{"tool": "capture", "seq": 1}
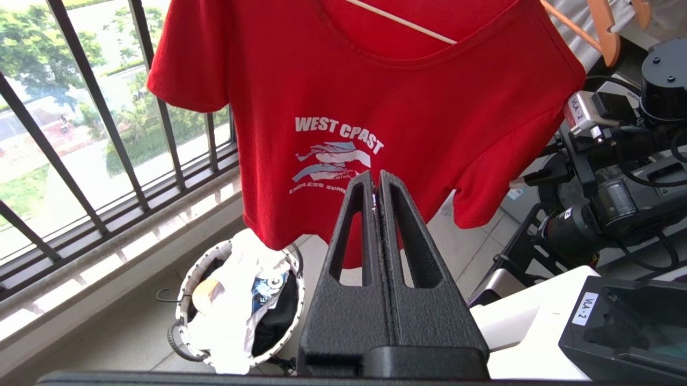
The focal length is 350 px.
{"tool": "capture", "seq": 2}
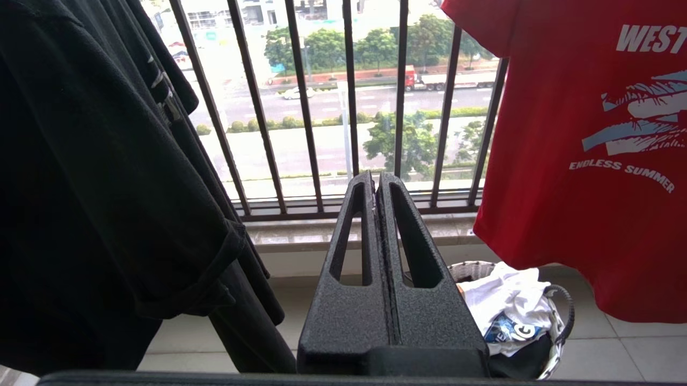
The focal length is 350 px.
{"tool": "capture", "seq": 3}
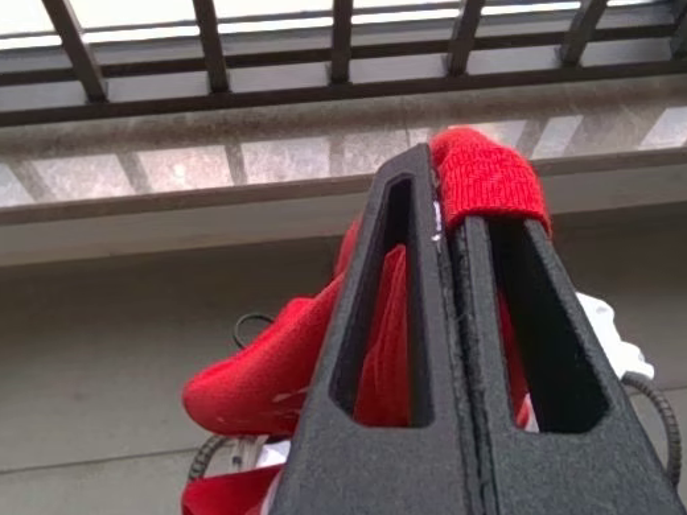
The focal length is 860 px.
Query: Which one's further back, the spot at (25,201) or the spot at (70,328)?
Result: The spot at (70,328) is the more distant one.
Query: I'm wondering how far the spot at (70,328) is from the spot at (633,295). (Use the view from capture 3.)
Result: That's roughly 801 mm.
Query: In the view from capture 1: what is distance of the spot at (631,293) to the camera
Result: Approximately 312 mm.
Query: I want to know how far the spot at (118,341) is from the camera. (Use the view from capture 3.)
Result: 1212 mm.
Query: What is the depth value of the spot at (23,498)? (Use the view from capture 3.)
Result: Its depth is about 1160 mm.
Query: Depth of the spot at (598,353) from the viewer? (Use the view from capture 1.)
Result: That's 267 mm.
